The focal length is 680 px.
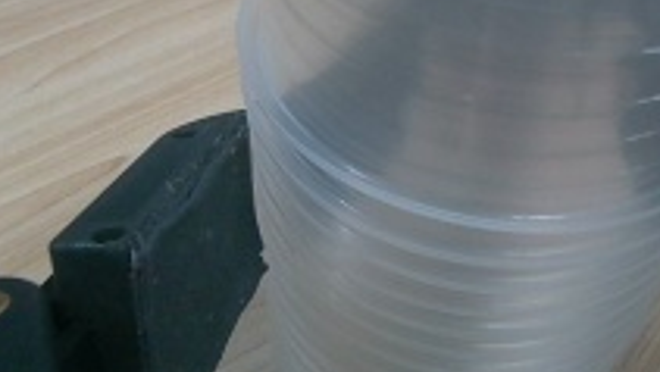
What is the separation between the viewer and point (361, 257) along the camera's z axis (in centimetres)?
7.9

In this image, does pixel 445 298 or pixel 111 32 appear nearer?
pixel 445 298

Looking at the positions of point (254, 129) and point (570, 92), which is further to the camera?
point (254, 129)

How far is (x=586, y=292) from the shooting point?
0.254 feet

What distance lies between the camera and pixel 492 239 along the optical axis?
2.77 inches

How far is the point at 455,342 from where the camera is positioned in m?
0.08

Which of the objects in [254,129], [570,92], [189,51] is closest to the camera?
[570,92]

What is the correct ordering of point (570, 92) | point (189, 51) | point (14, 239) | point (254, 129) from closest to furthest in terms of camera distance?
point (570, 92)
point (254, 129)
point (14, 239)
point (189, 51)

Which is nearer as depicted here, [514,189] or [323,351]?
[514,189]

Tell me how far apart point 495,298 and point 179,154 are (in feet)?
0.14

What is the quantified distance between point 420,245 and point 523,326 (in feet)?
0.06

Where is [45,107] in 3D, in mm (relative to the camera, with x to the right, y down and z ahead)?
(-89, -25, 227)

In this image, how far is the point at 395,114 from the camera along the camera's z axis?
2.60 inches

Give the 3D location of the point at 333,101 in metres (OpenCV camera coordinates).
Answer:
(0.000, -0.009, 0.070)

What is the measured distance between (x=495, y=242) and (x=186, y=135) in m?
0.04

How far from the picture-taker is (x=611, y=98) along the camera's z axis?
6.1cm

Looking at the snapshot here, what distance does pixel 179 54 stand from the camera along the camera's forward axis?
0.24 metres

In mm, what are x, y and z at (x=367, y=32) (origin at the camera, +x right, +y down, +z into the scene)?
(4, -14, 62)

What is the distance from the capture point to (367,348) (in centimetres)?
9.0

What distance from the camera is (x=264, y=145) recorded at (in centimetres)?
8.3

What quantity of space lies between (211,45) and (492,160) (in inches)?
7.79
